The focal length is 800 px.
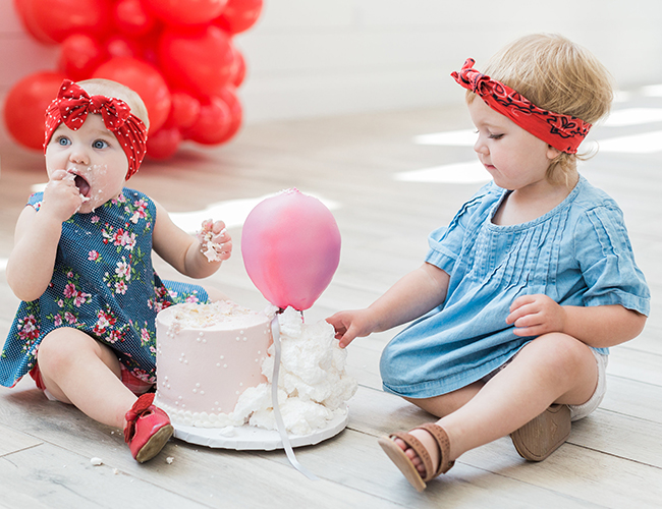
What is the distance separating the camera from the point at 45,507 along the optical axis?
3.02 feet

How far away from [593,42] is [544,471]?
20.9 ft

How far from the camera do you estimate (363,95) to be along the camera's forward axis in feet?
16.9

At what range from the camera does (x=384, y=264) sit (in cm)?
201

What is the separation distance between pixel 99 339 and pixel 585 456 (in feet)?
2.35

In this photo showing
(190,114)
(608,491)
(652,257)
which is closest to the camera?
(608,491)

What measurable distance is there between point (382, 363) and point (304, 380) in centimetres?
19

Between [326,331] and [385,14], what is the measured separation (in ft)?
14.4

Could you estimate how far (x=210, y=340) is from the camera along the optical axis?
41.8 inches

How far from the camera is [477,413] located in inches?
39.3

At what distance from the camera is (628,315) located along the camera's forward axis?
107 cm

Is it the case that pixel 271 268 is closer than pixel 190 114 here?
Yes

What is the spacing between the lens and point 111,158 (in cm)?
117

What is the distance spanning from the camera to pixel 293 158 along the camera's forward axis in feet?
11.5

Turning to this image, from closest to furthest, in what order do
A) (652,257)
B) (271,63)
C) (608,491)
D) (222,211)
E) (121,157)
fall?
(608,491) < (121,157) < (652,257) < (222,211) < (271,63)

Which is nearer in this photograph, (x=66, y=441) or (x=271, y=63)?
(x=66, y=441)

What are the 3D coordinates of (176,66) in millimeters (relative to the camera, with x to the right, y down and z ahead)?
(-576, -701, 2973)

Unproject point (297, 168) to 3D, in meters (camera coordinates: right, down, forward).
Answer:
(-0.14, -0.36, 3.29)

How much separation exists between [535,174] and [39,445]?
0.78 m

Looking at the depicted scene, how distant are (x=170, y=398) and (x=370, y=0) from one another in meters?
4.34

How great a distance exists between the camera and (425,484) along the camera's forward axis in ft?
3.14

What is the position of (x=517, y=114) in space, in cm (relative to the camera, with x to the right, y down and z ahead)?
(25, -19, 108)

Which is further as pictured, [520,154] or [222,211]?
[222,211]
